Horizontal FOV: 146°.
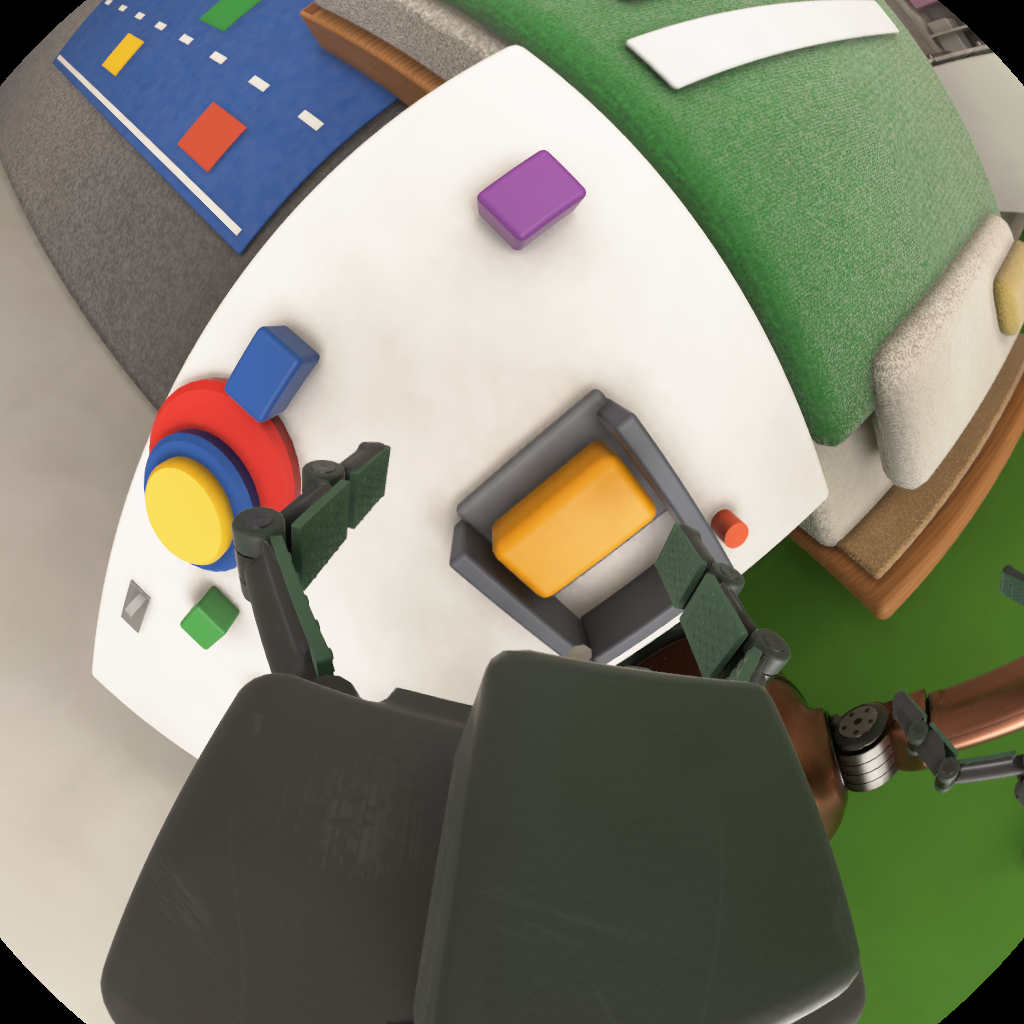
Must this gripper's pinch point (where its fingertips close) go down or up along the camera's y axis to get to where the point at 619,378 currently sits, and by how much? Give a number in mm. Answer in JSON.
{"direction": "up", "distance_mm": 83}

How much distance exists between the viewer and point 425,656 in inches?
12.84

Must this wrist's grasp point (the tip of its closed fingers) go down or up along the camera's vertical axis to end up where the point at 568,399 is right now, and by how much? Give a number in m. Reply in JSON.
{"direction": "up", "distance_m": 0.070}

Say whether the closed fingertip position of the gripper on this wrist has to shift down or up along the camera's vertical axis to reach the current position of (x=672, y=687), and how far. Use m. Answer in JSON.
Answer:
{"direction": "down", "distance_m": 0.016}

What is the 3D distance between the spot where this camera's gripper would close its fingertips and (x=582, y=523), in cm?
6.4

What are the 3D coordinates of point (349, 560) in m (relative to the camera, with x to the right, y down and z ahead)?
(-0.121, 0.036, 0.280)

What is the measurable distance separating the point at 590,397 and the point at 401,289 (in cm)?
13.0

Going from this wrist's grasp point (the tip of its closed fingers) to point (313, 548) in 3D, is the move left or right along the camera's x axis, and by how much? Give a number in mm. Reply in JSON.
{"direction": "left", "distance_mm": 69}

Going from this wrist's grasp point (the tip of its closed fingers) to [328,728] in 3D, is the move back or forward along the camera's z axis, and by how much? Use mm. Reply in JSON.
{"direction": "back", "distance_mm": 132}

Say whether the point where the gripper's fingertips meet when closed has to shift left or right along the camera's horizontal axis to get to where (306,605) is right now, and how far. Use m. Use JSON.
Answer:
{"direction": "left", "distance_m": 0.053}

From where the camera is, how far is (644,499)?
224mm

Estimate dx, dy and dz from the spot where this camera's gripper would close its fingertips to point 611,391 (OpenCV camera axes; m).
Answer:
(0.054, -0.076, 0.067)

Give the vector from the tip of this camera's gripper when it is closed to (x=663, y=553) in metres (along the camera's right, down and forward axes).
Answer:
(0.063, 0.019, 0.006)

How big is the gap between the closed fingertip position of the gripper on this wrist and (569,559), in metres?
0.08

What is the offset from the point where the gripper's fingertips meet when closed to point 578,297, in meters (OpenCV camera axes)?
(0.031, -0.127, 0.040)

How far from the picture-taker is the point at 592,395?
0.23m

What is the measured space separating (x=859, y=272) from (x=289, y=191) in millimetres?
1314

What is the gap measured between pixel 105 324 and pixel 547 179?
168.7 centimetres

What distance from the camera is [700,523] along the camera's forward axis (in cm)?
22.7

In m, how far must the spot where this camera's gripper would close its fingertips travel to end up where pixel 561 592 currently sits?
0.15
